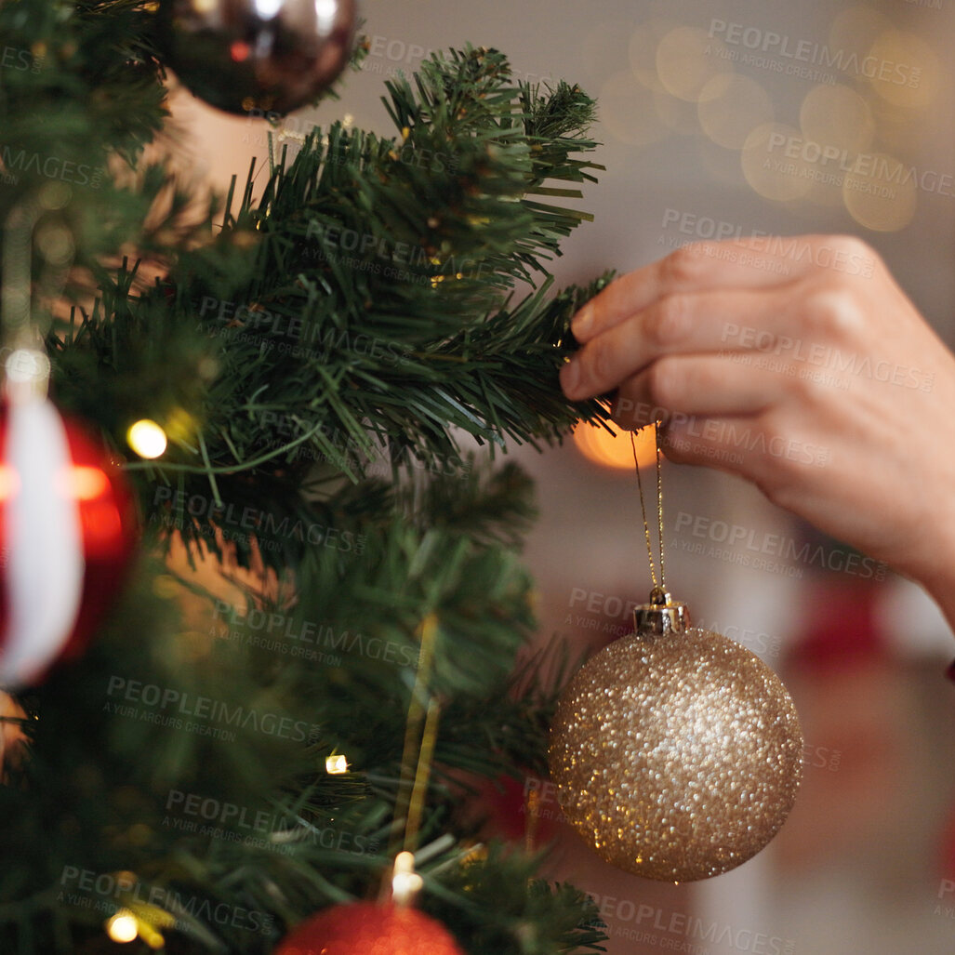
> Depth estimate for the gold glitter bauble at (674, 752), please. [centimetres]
about 28.3 cm
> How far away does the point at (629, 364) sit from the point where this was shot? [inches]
about 10.7 in
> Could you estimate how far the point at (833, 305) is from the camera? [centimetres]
about 27.6 cm
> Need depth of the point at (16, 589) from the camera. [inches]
about 8.3 in
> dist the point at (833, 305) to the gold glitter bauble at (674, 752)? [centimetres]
about 11.7 cm
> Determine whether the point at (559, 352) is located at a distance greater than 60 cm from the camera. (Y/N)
N
